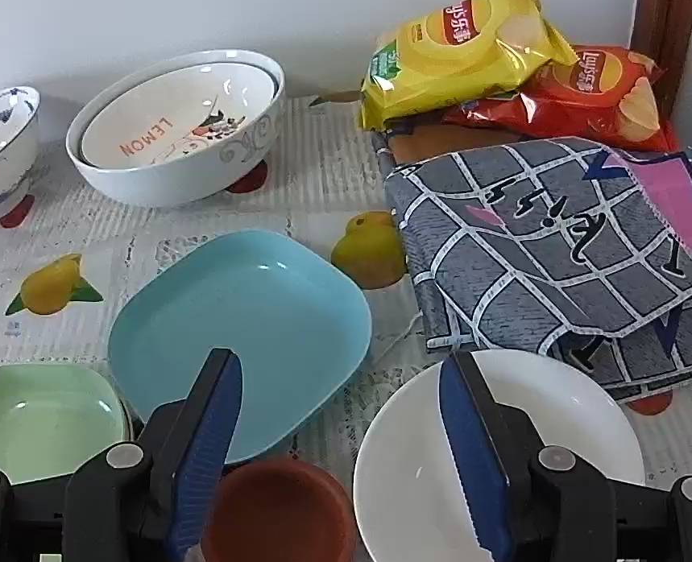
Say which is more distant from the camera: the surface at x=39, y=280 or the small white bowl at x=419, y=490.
surface at x=39, y=280
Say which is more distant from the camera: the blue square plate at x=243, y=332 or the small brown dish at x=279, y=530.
blue square plate
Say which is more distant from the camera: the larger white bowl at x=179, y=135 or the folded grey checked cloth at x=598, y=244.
larger white bowl
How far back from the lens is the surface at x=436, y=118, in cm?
42.0
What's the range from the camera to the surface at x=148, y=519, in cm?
6.7
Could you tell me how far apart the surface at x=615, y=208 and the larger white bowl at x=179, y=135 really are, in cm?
38.0
